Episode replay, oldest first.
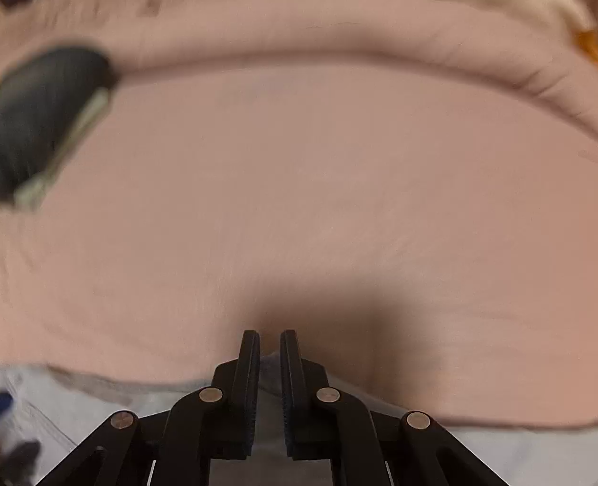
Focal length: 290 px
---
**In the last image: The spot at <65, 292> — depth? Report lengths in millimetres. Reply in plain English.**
Somewhere near 155 mm.

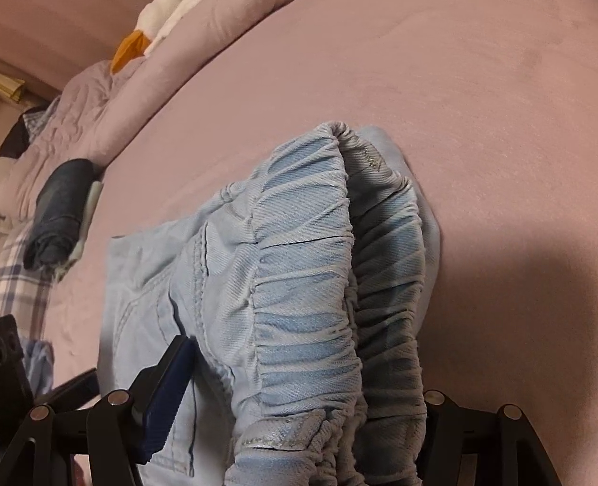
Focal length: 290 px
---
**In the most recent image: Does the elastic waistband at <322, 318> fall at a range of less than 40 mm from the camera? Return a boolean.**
false

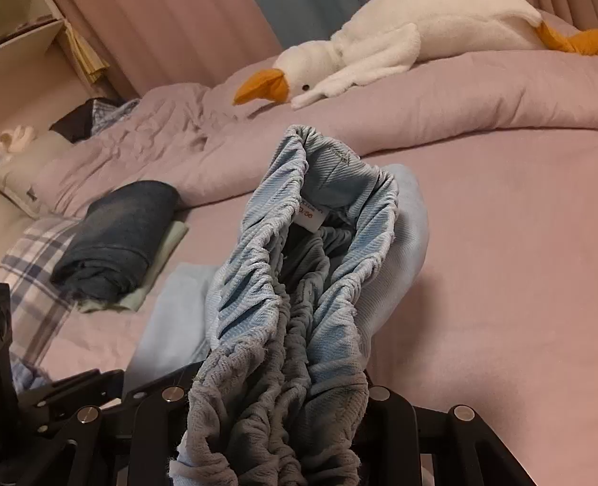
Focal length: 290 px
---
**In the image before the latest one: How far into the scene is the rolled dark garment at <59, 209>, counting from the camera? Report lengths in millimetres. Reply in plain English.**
The rolled dark garment at <59, 209> sits about 411 mm away.

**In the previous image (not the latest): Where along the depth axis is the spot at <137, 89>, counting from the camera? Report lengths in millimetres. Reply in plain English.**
Looks like 396 mm.

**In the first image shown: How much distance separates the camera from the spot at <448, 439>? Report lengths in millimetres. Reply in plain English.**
Its depth is about 57 mm.

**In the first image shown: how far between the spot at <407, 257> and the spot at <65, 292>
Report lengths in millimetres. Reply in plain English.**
Best guess: 224 mm.

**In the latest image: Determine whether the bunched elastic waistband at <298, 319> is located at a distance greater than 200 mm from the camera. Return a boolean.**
false

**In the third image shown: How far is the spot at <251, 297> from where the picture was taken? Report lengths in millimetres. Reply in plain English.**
Close to 80 mm.

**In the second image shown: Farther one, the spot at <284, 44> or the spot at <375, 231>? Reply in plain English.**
It's the spot at <284, 44>.

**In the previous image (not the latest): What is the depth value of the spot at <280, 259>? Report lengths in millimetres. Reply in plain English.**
I'd estimate 81 mm.

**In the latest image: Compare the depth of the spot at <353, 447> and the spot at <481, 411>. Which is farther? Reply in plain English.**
The more distant is the spot at <481, 411>.

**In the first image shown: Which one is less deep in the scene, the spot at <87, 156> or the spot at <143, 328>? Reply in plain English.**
The closer one is the spot at <143, 328>.

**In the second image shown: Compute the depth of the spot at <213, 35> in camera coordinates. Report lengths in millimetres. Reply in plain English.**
Maybe 325 mm.

